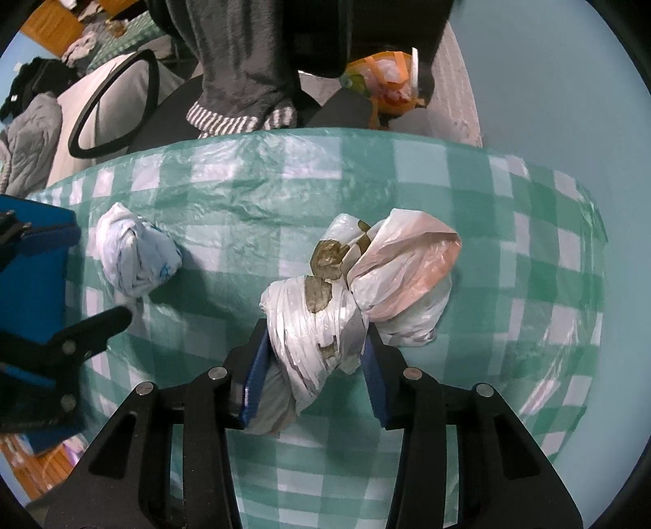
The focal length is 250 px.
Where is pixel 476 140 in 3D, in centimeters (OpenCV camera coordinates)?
(34.1, -25.9, 40.3)

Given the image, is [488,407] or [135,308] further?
[135,308]

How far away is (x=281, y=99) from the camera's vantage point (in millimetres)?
353

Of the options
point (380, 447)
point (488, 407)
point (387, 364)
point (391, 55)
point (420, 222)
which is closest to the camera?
point (488, 407)

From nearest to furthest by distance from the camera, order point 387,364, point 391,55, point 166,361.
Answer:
point 387,364 → point 166,361 → point 391,55

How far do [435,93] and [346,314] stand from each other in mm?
907

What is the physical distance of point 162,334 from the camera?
15.7cm

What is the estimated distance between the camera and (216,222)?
0.154 m

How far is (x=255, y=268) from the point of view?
0.491ft

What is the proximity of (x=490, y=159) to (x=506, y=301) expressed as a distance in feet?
0.317

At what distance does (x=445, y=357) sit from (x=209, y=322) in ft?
0.499

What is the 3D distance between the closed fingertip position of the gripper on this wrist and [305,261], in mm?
42

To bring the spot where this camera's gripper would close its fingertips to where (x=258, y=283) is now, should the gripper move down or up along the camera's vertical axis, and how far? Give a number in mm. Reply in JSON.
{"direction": "up", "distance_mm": 25}

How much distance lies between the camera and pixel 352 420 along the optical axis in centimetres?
13.8

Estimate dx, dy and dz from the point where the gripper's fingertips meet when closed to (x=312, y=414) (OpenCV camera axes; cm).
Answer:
(-0.3, 6.0, 1.2)

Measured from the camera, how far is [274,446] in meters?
0.143

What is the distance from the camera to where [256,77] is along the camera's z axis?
331mm

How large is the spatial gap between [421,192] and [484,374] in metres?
0.126

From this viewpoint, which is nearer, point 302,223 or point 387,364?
point 387,364

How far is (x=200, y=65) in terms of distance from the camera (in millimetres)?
972

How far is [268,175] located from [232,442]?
7.65 inches

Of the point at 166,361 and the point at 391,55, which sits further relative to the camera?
the point at 391,55

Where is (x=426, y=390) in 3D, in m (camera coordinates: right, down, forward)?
(0.034, 0.039, 0.065)

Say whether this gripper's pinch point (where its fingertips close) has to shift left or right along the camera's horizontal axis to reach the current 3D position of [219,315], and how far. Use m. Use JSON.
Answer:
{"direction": "left", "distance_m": 0.063}

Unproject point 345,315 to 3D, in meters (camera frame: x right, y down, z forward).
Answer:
(0.012, 0.021, 0.098)

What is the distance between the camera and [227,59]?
318 millimetres

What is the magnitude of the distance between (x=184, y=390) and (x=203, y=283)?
9.4 cm
